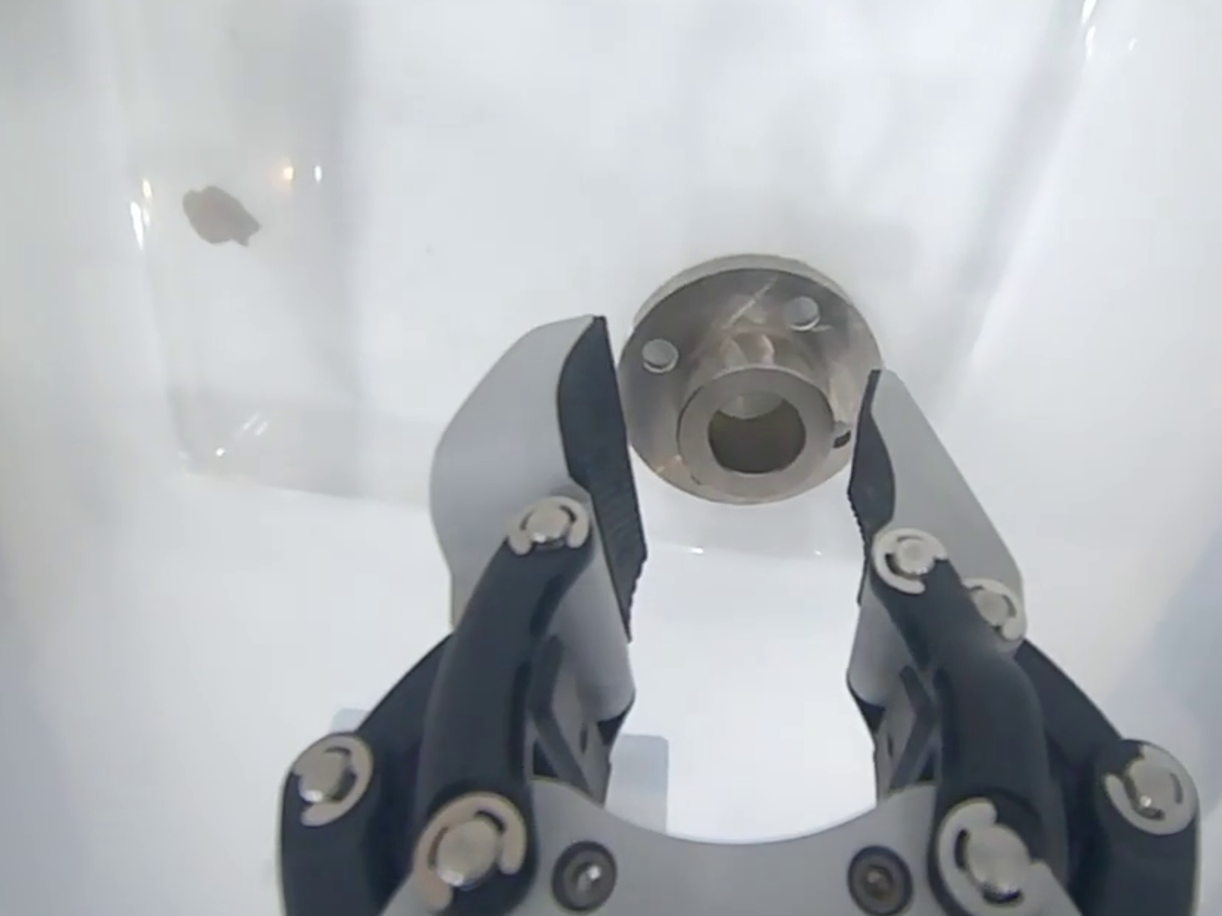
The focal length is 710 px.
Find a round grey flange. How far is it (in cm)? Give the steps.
Pixel: (745, 365)
Opposite edges: (705, 496), (782, 260)
Size in the image = √((782 - 705)² + (496 - 260)²) = 248 px
Actual size ≈ 4.3 cm
Distance from the camera = focal length × actual size / size in the image = 710 × 4.3 / 248 = 12.3 cm
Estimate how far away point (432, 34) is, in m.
0.115
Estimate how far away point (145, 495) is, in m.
0.157
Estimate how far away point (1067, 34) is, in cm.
11.8
